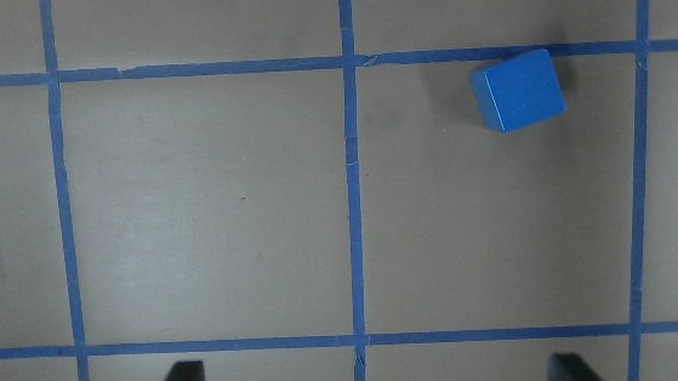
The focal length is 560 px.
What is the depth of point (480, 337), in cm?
48.7
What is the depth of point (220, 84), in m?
0.463
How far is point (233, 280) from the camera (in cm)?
48.4
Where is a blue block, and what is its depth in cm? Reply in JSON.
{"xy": [518, 94], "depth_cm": 41.1}
